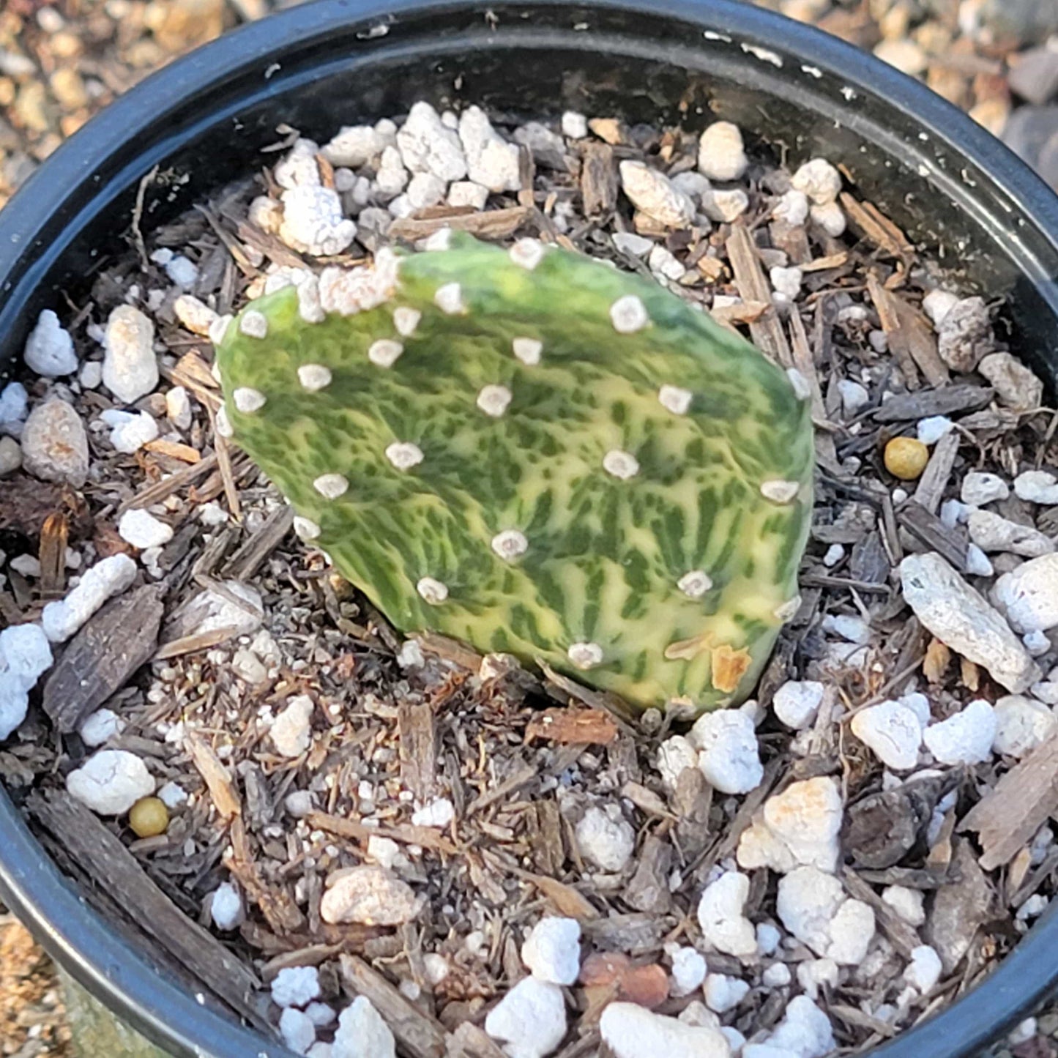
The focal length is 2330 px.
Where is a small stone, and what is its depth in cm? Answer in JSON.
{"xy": [110, 782], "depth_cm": 20.0}
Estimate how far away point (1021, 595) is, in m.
0.209
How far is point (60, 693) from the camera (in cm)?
20.5
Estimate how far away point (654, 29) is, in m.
0.233
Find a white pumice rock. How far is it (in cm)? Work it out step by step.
Pixel: (967, 620)
Opposite edges: (903, 561), (1034, 682)
Apparent size = sqrt((1034 - 903)^2 + (682 - 561)^2) = 178 px
Actual size ≈ 1.6 cm
Distance from the camera = focal length * actual size / apparent size = 2330 * 1.6 / 178 = 20.9 cm
